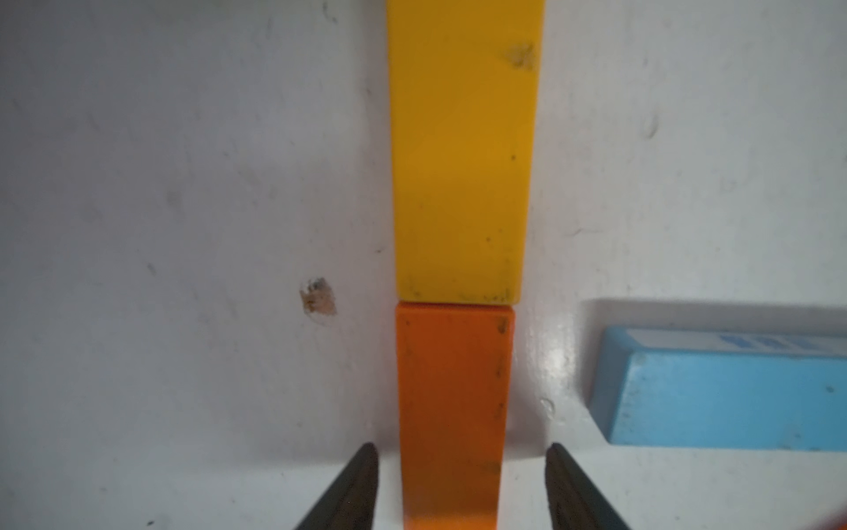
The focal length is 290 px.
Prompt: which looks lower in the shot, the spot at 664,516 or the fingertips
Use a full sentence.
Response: In the shot, the spot at 664,516 appears lower than the fingertips.

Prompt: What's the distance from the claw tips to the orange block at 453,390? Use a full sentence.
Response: The orange block at 453,390 sits 33 mm from the gripper's fingertips.

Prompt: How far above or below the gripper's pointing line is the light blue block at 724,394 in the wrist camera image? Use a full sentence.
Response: In the tool frame, the up-or-down offset from the tool line to the light blue block at 724,394 is 29 mm up.

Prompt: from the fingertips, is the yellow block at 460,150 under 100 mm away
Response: yes

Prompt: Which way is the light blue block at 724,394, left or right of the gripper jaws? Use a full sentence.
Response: Relative to the end effector, the light blue block at 724,394 falls on the right.

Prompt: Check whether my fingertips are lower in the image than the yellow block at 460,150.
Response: Yes.

